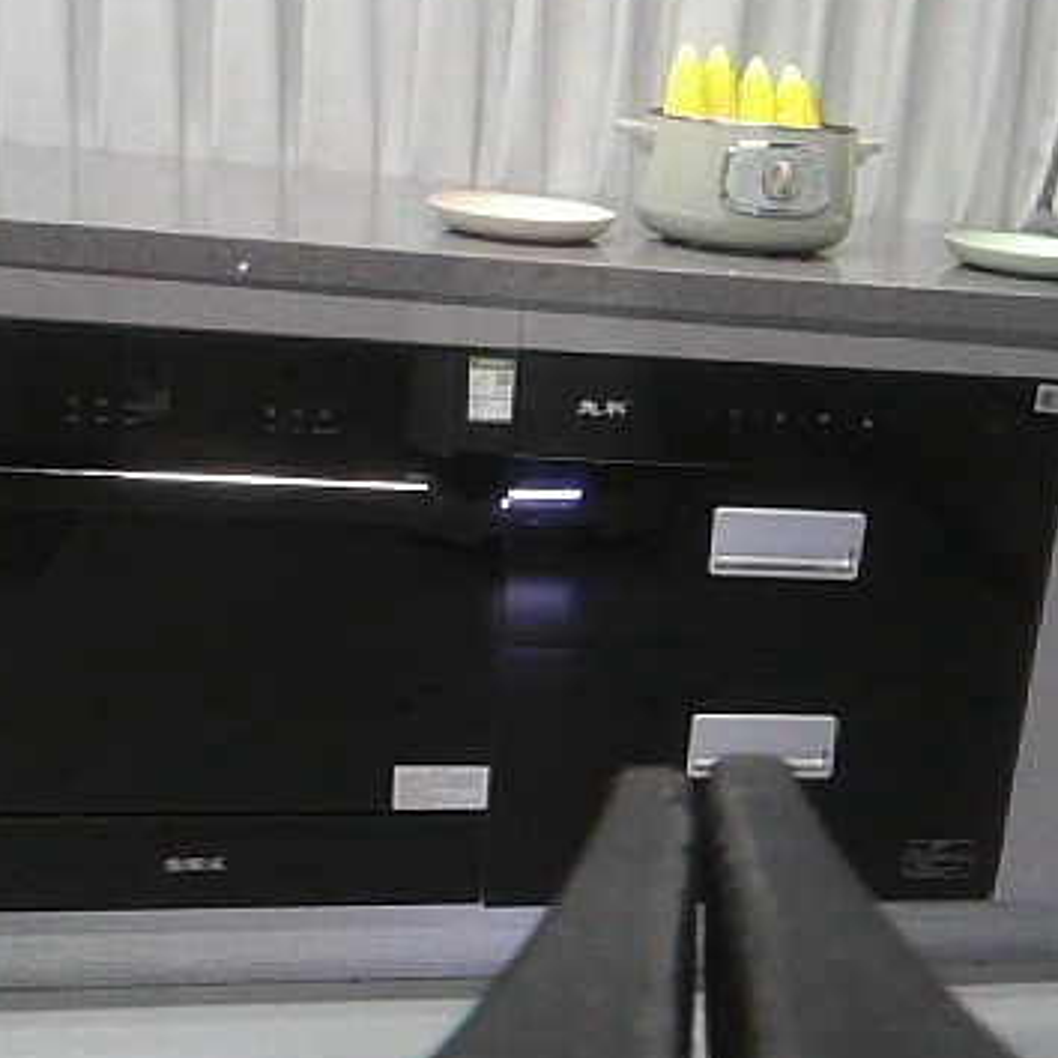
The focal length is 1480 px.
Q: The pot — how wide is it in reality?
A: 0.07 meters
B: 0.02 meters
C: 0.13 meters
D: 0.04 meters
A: C
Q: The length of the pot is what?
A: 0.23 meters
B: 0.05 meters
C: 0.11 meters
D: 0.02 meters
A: A
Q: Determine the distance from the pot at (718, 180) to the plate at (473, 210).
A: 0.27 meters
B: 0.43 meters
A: A
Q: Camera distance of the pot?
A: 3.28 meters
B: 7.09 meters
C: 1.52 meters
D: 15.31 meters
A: C
